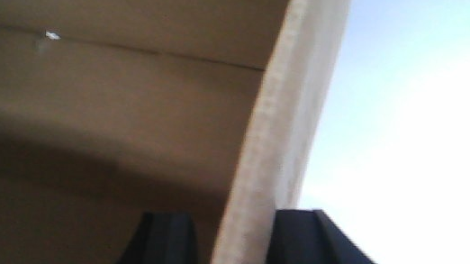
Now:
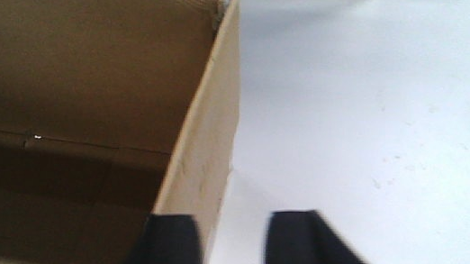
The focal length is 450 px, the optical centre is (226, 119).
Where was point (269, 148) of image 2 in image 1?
[341, 91]
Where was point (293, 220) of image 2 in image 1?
on the gripper
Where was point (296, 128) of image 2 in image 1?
[374, 71]
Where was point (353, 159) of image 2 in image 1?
[437, 110]
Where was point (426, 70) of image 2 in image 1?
out of view
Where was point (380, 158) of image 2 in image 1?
[469, 112]
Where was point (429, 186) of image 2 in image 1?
out of view
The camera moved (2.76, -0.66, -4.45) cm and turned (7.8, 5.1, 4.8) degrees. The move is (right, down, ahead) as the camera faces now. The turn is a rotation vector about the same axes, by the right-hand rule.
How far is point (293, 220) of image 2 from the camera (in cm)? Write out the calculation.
In image 1: it moves with the camera, so can't triangulate
Estimated depth ~ 10.4 cm
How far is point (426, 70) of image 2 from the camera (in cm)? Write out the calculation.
In image 1: out of view, so can't triangulate
Estimated depth ~ 60.4 cm
